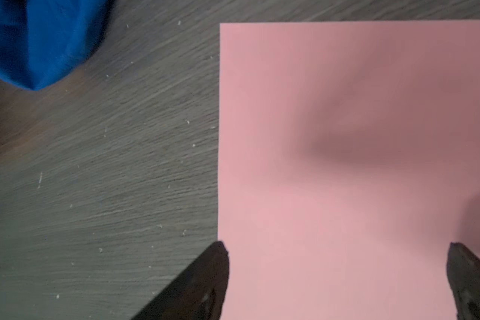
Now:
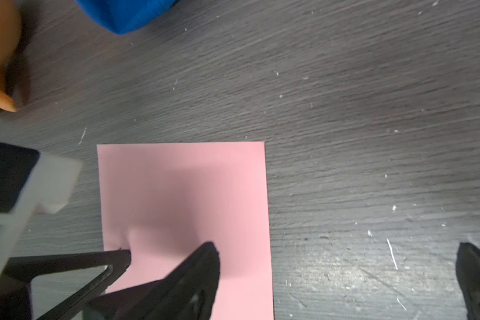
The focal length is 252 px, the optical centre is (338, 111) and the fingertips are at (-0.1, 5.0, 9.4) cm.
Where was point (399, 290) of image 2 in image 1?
out of view
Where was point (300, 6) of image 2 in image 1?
[201, 51]
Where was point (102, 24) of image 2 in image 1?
[14, 83]
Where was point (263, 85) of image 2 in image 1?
[177, 134]
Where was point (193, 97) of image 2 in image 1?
[122, 145]
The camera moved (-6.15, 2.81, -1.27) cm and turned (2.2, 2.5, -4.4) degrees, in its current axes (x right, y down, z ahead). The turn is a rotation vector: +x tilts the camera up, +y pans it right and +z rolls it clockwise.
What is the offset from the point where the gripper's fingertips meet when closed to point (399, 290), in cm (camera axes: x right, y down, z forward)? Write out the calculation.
In image 1: out of view, so can't triangulate
Depth ≈ 14.2 cm
Right of the camera ≈ 3.5 cm
Down from the camera ≈ 9.5 cm
From the fingertips = (right, down, depth) − fingertips = (3.5, 9.5, 14.2) − (-0.1, 5.0, 9.4) = (3.6, 4.5, 4.8) cm
Between the fingers? no
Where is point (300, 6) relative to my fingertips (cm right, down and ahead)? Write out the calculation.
In image 1: (201, 51)
Lens distortion: small
Without the rotation = (201, 51) rotated by (-2.2, -2.5, 4.4) degrees = (193, 49)
Disparity in x = 193 − 300 = -107 px
Pixels from centre = 193 − 338 = -145 px
Depth = (focal length × move right − pixels from centre × move ahead) / disparity = (252 × (-6.15) − (-145) × (-1.27)) / (-107) = (-1549.8 − 184.15) / (-107) = -1733.95 / (-107) = 16.2 cm
Right of the camera ≈ -2.4 cm
Down from the camera ≈ -6.3 cm
From the fingertips = (right, down, depth) − fingertips = (-2.4, -6.3, 16.2) − (-0.1, 5.0, 9.4) = (-2.3, -11.3, 6.8) cm
Between the fingers? no
